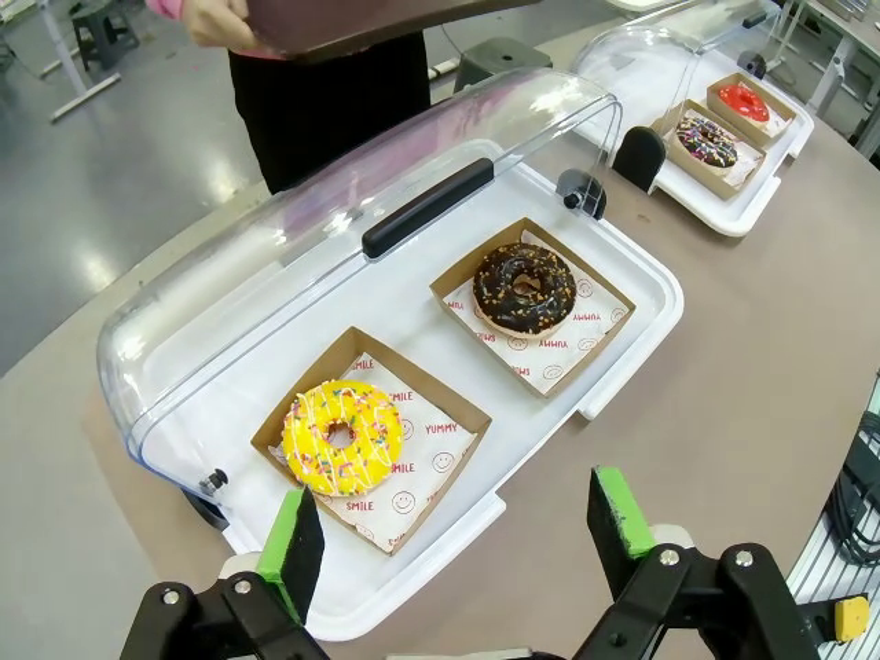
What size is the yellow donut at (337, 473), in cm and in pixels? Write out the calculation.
Actual size ~ 9.2 cm
Opposite edges: (282, 438), (402, 438)
Apparent size = 402 - 282 = 120 px
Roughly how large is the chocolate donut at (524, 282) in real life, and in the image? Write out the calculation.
Actual size ~ 9.0 cm
Opposite edges: (489, 254), (558, 323)
Apparent size = sqrt((558 - 489)**2 + (323 - 254)**2) = 98 px
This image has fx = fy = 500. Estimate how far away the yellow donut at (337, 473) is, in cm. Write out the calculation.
Depth = focal length * actual size / apparent size = 500 * 9.2 / 120 = 38.3 cm
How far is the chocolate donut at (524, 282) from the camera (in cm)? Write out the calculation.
Depth = focal length * actual size / apparent size = 500 * 9.0 / 98 = 45.9 cm
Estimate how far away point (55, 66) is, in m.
2.435
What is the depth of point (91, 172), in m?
1.857
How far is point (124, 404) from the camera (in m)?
0.236
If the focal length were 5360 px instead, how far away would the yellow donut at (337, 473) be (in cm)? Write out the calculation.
Depth = focal length * actual size / apparent size = 5360 * 9.2 / 120 = 410.9 cm
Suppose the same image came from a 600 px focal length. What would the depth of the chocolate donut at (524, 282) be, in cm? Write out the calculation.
Depth = focal length * actual size / apparent size = 600 * 9.0 / 98 = 55.1 cm
